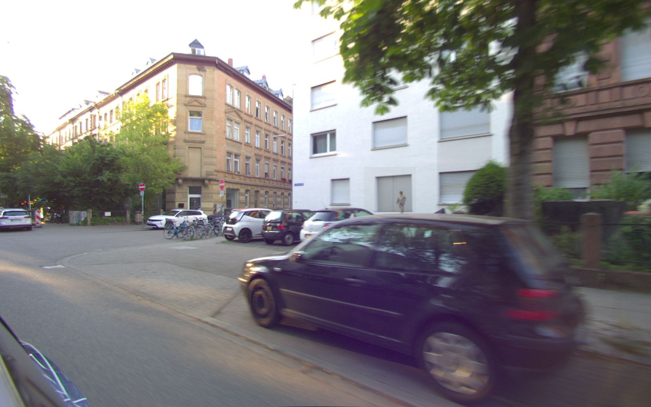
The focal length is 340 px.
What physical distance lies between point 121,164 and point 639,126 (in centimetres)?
2950

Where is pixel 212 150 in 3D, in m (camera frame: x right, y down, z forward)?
(-10.27, -4.78, 32.16)

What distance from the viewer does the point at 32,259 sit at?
10.2 meters

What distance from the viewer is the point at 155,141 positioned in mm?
28188

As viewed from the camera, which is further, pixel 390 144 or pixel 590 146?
pixel 390 144

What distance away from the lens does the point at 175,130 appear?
31.5 m

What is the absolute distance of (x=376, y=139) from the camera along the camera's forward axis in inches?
681

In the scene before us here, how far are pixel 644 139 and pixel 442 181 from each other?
21.7ft

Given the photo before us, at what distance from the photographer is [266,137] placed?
42301mm

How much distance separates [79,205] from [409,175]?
28796mm

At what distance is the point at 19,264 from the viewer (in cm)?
931

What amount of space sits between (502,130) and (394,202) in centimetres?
554

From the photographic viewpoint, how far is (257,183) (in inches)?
1558

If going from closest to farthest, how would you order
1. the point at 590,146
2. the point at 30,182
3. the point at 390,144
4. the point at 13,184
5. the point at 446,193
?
1. the point at 590,146
2. the point at 446,193
3. the point at 390,144
4. the point at 30,182
5. the point at 13,184

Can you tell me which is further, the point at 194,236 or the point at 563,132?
the point at 194,236

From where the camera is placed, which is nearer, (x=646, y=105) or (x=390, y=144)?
(x=646, y=105)

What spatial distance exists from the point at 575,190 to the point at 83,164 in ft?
105

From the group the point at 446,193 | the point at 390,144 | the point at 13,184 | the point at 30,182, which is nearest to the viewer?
the point at 446,193

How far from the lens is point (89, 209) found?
26821mm

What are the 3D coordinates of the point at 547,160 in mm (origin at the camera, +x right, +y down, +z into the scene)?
(8286, -1494, 12338)

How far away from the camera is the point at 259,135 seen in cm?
4028

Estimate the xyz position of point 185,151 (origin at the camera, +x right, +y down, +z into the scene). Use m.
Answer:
(-12.62, -4.61, 31.65)

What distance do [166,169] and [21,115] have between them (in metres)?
36.0
